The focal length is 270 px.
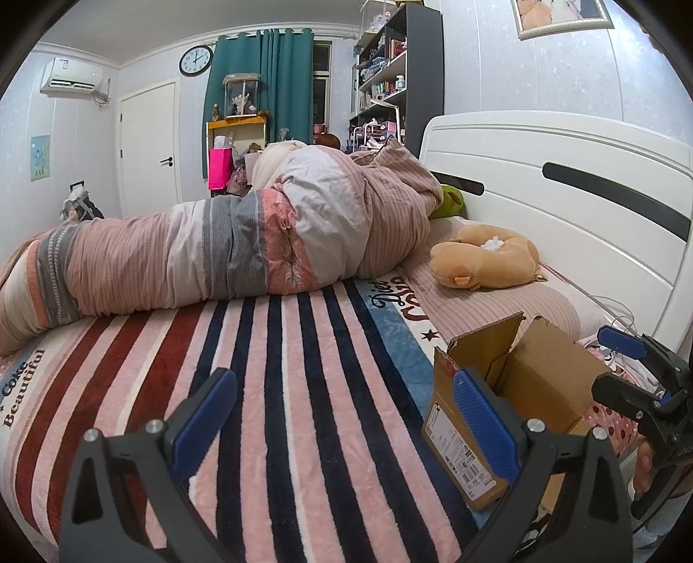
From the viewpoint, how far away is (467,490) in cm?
22.4

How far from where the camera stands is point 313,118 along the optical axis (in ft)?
7.962

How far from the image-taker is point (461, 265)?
523mm

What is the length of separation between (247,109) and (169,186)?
4.153 feet

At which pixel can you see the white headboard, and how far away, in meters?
[562,194], 0.541 meters

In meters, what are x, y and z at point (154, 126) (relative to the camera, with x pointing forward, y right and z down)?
(1.993, -2.210, -1.920)

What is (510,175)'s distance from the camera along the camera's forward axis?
2.440 feet

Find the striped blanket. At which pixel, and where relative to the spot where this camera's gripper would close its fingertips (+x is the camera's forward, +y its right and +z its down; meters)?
(280, 390), offset (0.266, -0.104, 0.123)

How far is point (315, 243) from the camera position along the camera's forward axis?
1.919ft

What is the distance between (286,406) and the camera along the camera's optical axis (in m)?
0.370

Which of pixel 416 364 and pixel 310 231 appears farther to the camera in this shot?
pixel 310 231

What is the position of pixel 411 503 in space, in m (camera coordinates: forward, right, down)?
(0.235, 0.079, 0.251)

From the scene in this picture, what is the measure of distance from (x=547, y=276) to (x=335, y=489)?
65.4cm

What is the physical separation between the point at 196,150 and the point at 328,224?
9.163ft

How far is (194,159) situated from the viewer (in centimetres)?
235.8

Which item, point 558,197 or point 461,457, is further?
point 558,197

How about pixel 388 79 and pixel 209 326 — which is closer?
pixel 209 326

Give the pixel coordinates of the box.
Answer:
(449, 406)

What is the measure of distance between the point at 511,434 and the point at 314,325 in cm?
51.5

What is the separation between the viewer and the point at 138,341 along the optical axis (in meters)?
0.452
